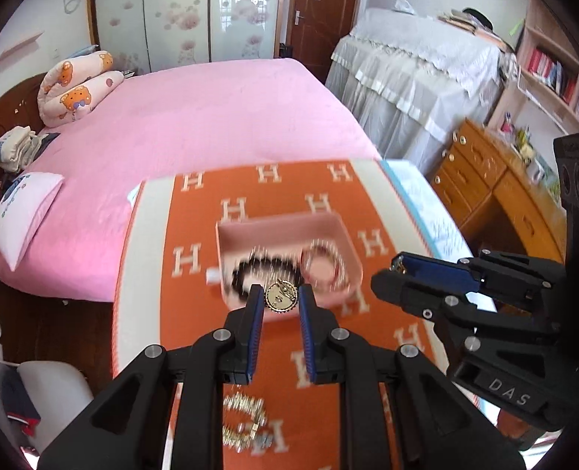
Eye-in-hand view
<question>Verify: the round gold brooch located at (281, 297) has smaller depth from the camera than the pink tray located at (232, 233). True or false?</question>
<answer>True</answer>
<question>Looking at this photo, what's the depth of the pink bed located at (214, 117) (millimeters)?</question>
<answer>About 796 mm</answer>
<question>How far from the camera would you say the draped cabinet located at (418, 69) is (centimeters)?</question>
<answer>About 92 cm</answer>
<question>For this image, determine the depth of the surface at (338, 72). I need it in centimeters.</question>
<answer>About 175 cm</answer>
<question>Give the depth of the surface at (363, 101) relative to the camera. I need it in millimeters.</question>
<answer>About 1439 mm</answer>
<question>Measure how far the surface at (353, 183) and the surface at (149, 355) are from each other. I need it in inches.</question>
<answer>About 18 in</answer>
